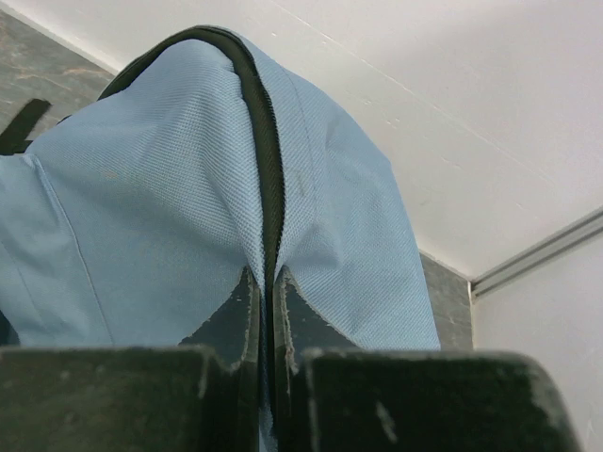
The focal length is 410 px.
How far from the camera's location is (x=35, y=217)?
236 mm

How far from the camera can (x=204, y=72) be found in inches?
6.28

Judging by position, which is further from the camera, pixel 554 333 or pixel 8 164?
pixel 554 333

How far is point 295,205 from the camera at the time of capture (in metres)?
0.143

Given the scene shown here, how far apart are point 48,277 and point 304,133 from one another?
0.640ft

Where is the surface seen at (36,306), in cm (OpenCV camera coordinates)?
(-17.0, 5.2, 24.8)

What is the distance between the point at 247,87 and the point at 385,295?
0.322ft

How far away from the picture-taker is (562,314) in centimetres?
65.7

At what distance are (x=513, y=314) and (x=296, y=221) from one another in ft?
2.359

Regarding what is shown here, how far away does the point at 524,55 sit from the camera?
55.0 cm

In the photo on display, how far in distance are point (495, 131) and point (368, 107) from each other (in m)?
0.190

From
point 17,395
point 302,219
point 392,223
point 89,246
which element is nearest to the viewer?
point 17,395

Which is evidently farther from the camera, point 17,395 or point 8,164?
point 8,164

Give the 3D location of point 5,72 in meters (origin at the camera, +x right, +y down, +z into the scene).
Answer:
(-0.444, -0.231, 0.577)

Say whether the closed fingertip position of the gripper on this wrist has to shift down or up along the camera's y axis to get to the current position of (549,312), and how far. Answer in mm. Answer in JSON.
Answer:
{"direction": "down", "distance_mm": 121}

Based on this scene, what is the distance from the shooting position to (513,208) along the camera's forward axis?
0.710 m

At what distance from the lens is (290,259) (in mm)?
145

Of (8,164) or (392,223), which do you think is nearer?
(392,223)

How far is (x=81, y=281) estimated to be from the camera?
243 millimetres

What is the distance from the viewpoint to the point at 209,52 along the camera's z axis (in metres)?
0.164

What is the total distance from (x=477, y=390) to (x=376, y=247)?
5.42 inches

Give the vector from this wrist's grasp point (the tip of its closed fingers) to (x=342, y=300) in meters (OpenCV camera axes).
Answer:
(0.028, 0.012, 0.011)

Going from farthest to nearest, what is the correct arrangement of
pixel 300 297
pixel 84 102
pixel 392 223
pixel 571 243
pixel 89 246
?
pixel 571 243 > pixel 84 102 > pixel 89 246 > pixel 392 223 > pixel 300 297

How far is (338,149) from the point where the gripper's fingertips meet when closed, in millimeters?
62

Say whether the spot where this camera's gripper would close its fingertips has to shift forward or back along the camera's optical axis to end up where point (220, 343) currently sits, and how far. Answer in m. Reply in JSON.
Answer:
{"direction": "back", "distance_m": 0.070}

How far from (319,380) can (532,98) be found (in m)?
0.661

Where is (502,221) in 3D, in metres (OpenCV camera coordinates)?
(0.350, -0.007, 0.735)
